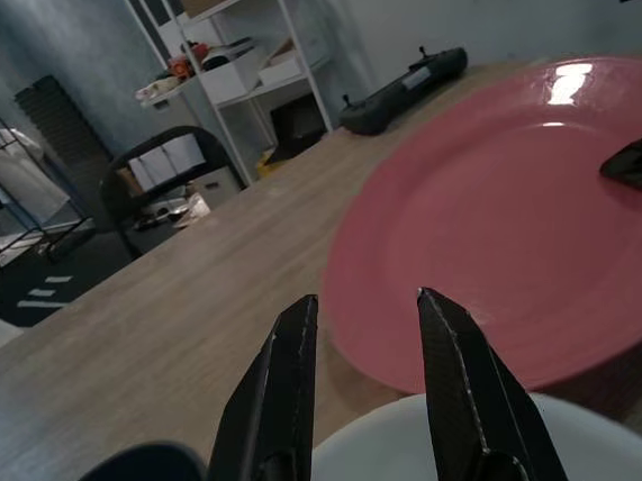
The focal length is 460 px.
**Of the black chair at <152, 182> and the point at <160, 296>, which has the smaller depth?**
Should be the point at <160, 296>.

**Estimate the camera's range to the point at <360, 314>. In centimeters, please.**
About 25.1 cm from the camera.

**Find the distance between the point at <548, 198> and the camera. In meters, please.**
It's roughly 0.240 m from the lens.

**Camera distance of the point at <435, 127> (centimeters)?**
Looks like 31.8 cm.

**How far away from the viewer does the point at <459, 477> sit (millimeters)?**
The depth is 69 mm.

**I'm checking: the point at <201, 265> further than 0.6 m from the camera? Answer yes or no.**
no

